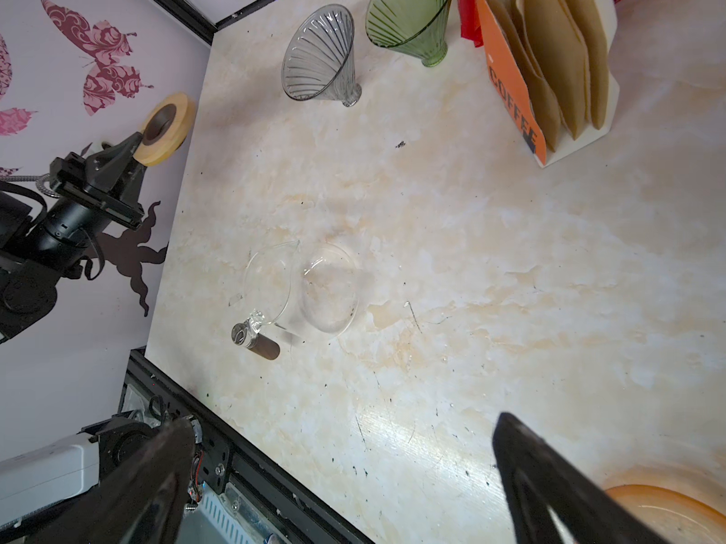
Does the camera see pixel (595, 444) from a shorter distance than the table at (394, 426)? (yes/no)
yes

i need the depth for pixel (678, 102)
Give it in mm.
Somewhere near 247 millimeters.

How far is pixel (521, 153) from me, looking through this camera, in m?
Looks like 0.299 meters.

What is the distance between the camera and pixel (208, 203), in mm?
I'd say 580 millimeters.

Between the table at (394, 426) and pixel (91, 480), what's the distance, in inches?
They're about 14.5 inches apart.

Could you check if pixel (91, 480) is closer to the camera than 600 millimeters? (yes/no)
yes

